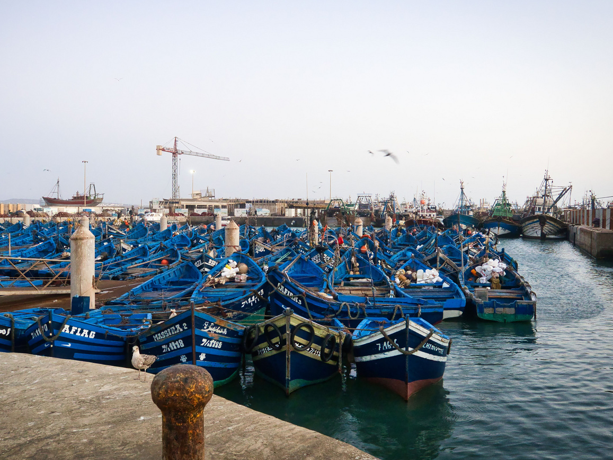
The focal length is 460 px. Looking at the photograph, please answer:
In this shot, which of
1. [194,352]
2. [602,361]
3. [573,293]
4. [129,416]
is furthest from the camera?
[573,293]

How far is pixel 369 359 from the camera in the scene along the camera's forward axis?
1209 cm

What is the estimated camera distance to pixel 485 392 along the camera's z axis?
12.5 metres

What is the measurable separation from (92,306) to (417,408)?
950 cm

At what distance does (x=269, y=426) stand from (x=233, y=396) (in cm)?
724

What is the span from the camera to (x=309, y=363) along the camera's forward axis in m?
11.9

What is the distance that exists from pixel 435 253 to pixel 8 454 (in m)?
26.4

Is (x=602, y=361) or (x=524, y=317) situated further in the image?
(x=524, y=317)

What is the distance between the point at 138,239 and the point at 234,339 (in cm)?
3293

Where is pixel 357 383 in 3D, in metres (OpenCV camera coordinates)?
(1.37, 4.11, 12.52)

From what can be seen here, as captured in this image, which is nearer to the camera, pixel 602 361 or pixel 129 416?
pixel 129 416

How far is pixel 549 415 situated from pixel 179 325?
9.01 metres

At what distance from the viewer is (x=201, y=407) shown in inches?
150

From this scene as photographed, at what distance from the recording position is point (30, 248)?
2966 cm

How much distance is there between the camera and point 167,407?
371 cm

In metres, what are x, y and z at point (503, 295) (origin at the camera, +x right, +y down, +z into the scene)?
(8.65, 2.91, 20.61)

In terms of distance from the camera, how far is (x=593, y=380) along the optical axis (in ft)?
43.5

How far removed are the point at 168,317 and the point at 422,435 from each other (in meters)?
7.56

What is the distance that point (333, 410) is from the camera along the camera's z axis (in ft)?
36.7

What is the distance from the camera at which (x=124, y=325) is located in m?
12.7

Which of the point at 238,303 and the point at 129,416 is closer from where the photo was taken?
the point at 129,416

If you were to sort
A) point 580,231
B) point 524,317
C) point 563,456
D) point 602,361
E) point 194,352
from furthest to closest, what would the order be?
point 580,231
point 524,317
point 602,361
point 194,352
point 563,456

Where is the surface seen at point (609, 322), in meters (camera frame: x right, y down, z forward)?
(12.94, 3.95, 20.08)
